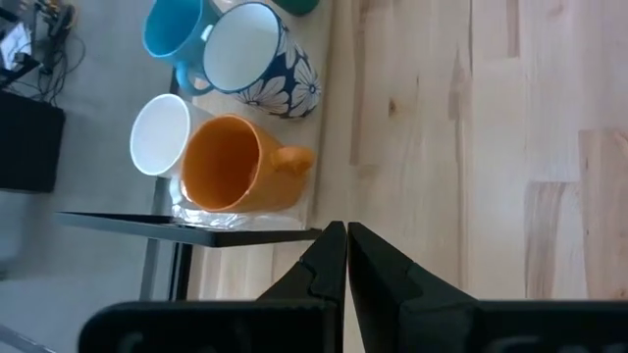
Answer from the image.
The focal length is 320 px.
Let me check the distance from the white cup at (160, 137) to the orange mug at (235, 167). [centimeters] 8.1 cm
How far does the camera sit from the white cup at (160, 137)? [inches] 12.7 in
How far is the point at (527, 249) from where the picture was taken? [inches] 11.4 in
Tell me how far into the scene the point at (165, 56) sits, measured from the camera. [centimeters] 32.7 cm
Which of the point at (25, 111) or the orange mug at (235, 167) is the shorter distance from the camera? The orange mug at (235, 167)
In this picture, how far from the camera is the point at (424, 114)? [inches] 13.7 in
